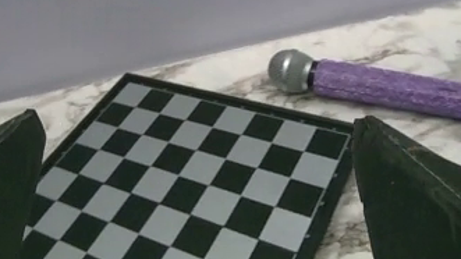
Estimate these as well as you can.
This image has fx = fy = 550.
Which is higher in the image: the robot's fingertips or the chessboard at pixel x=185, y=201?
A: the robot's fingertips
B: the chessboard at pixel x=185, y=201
A
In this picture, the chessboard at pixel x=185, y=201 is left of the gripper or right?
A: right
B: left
B
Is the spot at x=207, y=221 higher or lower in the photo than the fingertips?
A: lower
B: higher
A
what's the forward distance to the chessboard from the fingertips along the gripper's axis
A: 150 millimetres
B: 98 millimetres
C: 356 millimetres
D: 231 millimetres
A
